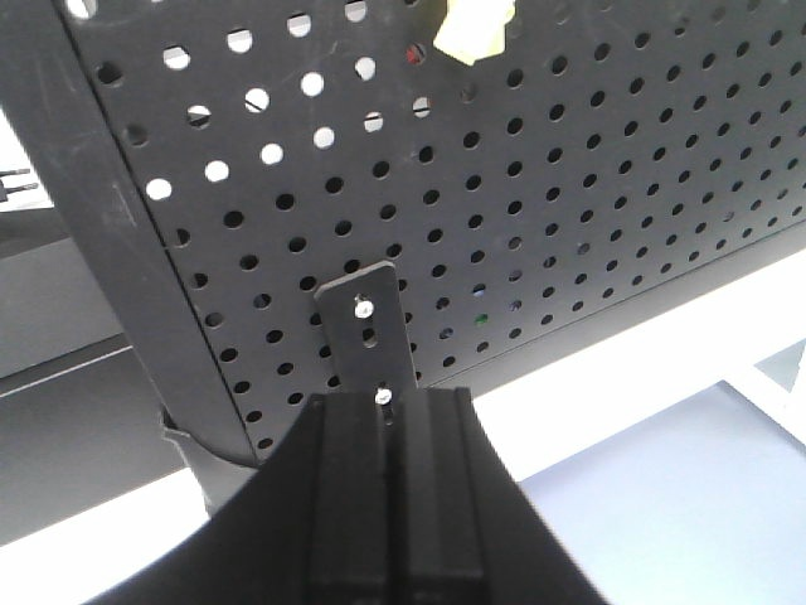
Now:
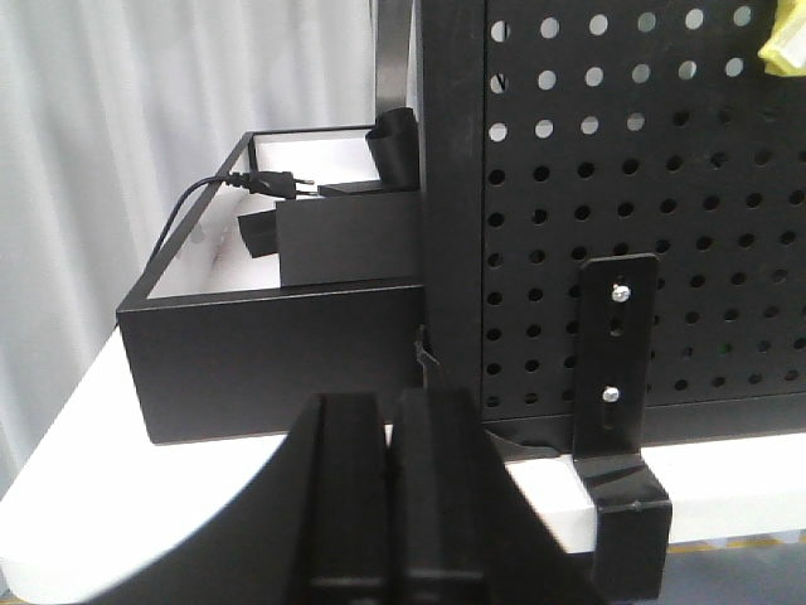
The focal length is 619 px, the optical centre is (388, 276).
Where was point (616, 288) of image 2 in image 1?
[357, 305]
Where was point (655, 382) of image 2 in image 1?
[423, 368]
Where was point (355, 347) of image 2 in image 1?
[99, 420]
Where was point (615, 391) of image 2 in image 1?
[386, 392]
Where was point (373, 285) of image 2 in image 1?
[93, 354]
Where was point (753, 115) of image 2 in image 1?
[451, 99]
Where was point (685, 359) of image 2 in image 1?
[446, 340]
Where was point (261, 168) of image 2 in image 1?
out of view
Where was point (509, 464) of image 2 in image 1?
hidden
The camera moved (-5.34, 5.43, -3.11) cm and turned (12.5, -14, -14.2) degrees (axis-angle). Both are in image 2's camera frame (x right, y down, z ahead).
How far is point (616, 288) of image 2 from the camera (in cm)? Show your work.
In image 1: (357, 305)
Lens distortion: small
Corrected for the turn = (357, 305) rotated by (-12.5, 14, 14.2) degrees = (486, 455)
Parallax in y = 455 - 288 = 167 px
Pixels from centre = 455 - 276 = 179 px
Depth = (focal length × move down - pixels from centre × move ahead) / parallax = (619 × 5.43 - 179 × (-3.11)) / 167 = (3361.17 - (-556.69)) / 167 = 3917.86 / 167 = 23.5 cm
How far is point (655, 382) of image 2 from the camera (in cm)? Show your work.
In image 1: (423, 368)
Lens distortion: small
Corrected for the turn = (423, 368) rotated by (-12.5, 14, 14.2) degrees = (541, 546)
Parallax in y = 546 - 382 = 164 px
Pixels from centre = 546 - 276 = 270 px
Depth = (focal length × move down - pixels from centre × move ahead) / parallax = (619 × 5.43 - 270 × (-3.11)) / 164 = (3361.17 - (-839.7)) / 164 = 4200.87 / 164 = 25.6 cm
